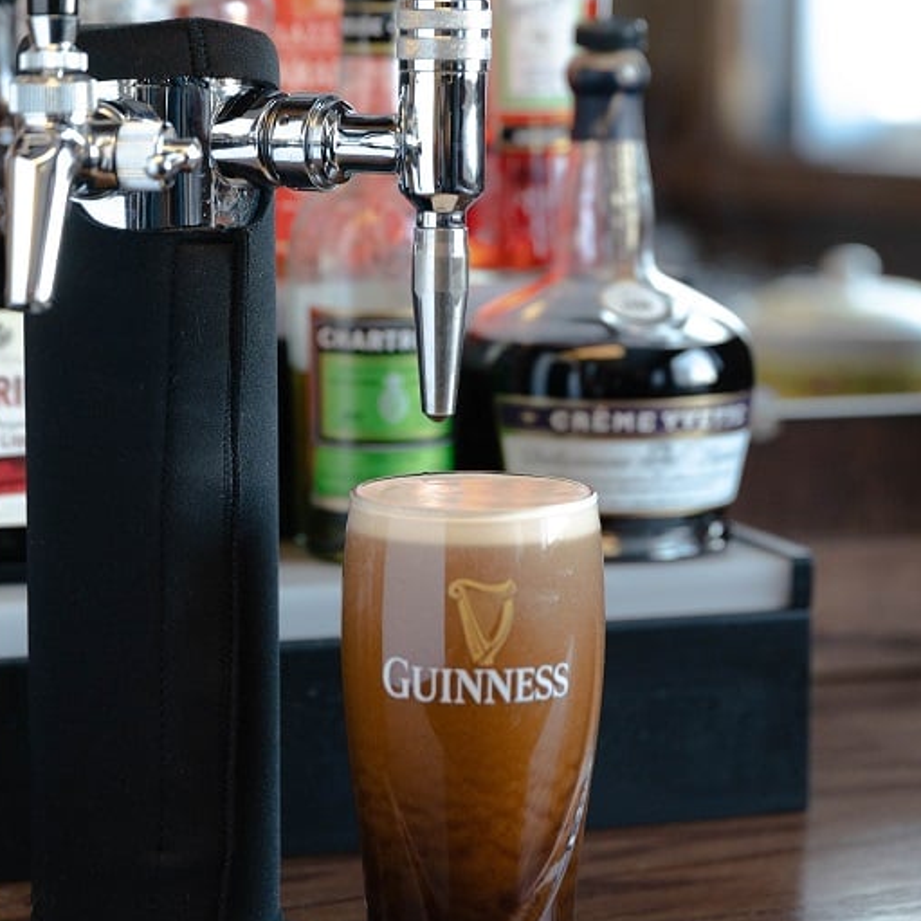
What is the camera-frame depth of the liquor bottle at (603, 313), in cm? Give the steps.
Edges: (644, 22), (592, 488)
Physical size across the view ≈ 18.7 cm
Apparent size = sqrt((644 - 592)^2 + (488 - 22)^2) = 469 px
Focal length ≈ 2310 px
Distance from the camera = focal length * physical size / apparent size = 2310 * 18.7 / 469 = 92.1 cm
